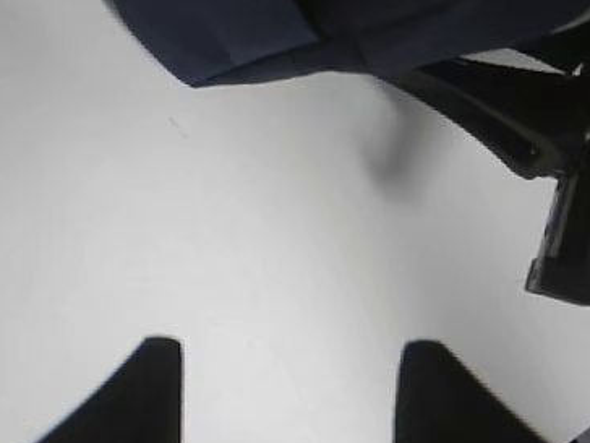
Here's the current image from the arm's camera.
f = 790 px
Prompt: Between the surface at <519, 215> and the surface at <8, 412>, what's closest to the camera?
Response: the surface at <8, 412>

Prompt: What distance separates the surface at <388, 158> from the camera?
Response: approx. 34.8 cm

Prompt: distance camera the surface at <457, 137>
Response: approx. 35.6 cm

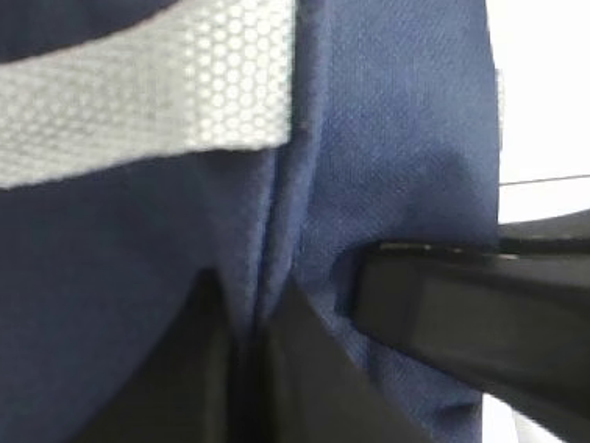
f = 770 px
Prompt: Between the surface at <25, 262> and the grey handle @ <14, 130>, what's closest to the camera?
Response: the grey handle @ <14, 130>

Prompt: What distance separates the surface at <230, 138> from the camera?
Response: approx. 9.7 cm

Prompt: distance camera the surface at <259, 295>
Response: approx. 10.4 cm

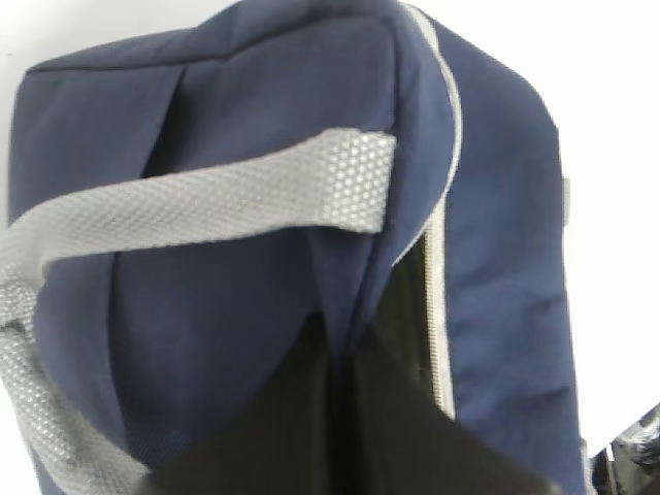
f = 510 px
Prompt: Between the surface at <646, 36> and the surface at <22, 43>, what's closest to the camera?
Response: the surface at <22, 43>

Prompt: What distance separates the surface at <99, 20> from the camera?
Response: approx. 29.0 cm

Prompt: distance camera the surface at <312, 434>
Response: approx. 6.9 cm

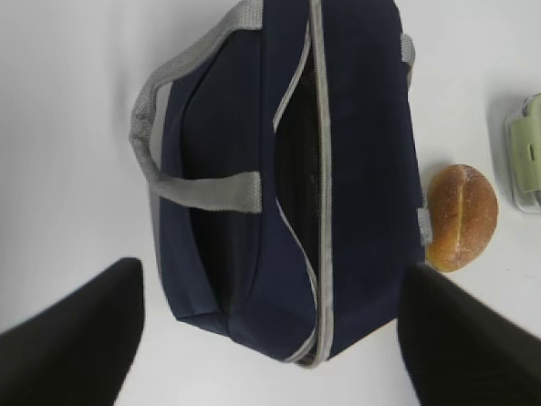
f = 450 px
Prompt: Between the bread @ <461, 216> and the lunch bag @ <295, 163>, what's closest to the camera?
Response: the lunch bag

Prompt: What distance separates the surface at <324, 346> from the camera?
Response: approx. 27.0 cm

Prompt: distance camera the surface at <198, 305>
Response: approx. 33.4 cm

